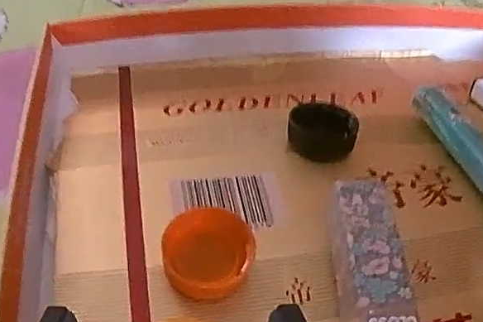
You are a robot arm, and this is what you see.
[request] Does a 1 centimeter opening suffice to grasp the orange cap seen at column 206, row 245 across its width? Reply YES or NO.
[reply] NO
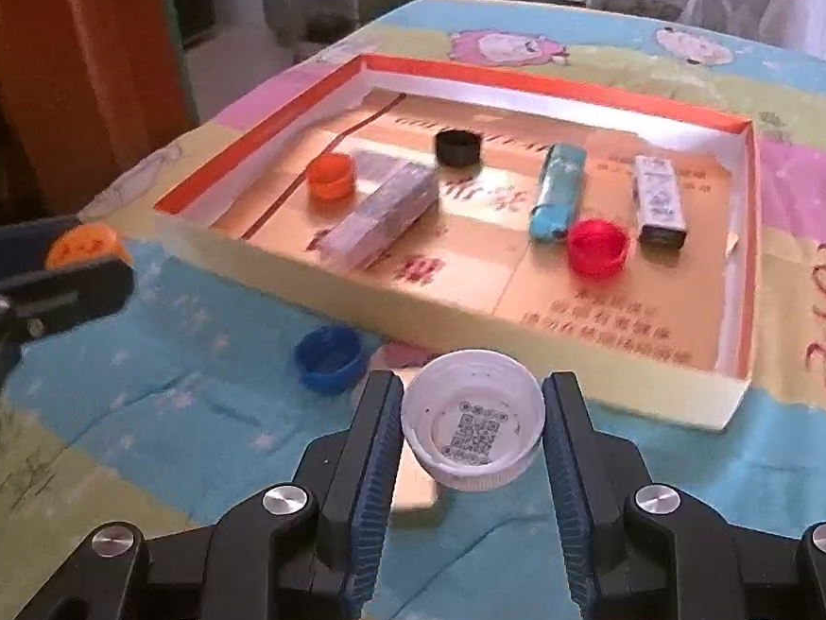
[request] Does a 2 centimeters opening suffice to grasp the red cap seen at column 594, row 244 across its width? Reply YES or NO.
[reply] NO
